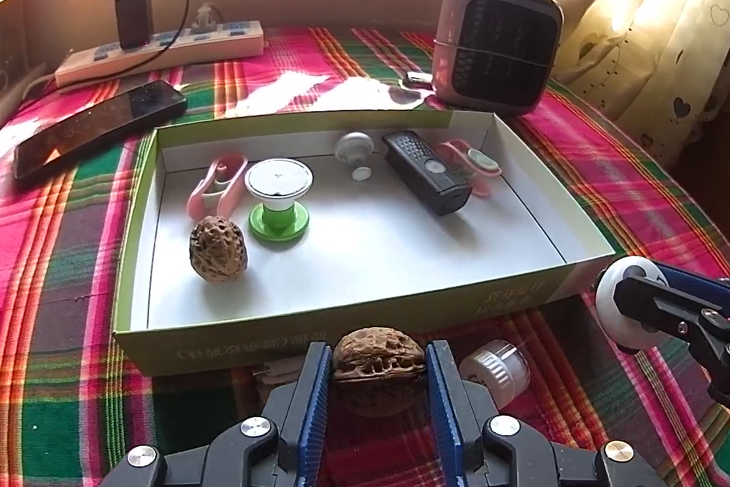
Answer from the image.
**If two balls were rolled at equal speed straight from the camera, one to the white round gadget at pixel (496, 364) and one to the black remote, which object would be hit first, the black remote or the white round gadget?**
the white round gadget

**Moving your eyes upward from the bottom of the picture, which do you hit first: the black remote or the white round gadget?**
the white round gadget

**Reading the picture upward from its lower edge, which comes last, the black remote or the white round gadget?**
the black remote

